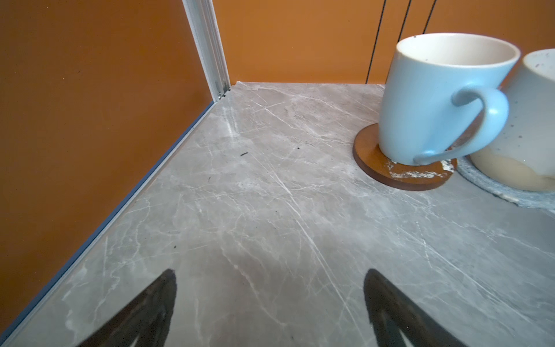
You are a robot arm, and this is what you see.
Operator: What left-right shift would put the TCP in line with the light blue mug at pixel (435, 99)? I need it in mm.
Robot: Close to 136 millimeters to the right.
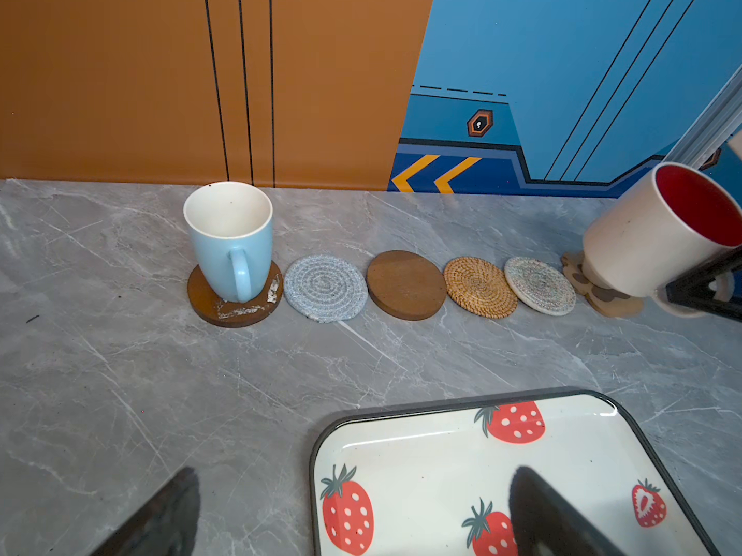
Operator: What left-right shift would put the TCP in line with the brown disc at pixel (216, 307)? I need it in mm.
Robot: Close to 153 millimeters to the left.
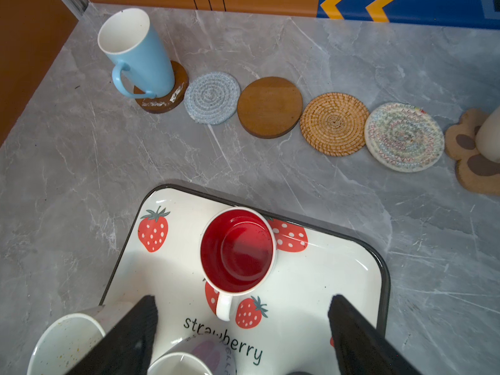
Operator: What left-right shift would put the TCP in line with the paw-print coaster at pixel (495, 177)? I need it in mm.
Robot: Close to 330 millimeters to the right.
